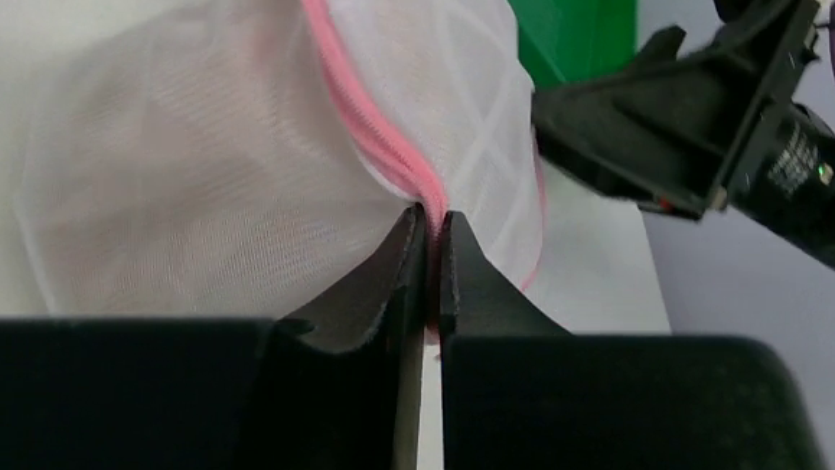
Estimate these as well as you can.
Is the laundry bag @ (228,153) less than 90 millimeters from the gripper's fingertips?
Yes
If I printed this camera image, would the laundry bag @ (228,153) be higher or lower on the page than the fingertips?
Higher
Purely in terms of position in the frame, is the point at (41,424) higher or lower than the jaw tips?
Lower
